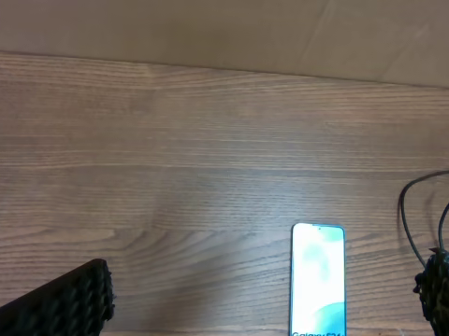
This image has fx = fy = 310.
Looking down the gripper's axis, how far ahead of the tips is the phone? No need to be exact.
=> That'd be 218 mm.
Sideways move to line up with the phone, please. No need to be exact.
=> Just about 81 mm to the right.
